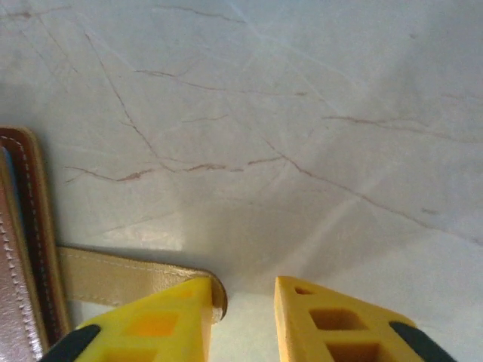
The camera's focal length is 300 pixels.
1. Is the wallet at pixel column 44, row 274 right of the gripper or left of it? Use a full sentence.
The lateral correction needed for the wallet at pixel column 44, row 274 is to the left.
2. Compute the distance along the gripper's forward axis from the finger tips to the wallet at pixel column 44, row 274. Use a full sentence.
To be level with the wallet at pixel column 44, row 274, the gripper must still advance 10 millimeters.
